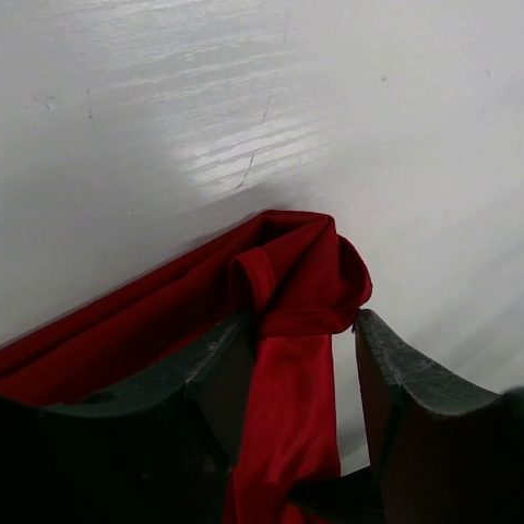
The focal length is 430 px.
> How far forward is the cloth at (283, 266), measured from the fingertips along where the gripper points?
About 1.0cm.
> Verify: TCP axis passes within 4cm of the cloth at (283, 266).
yes
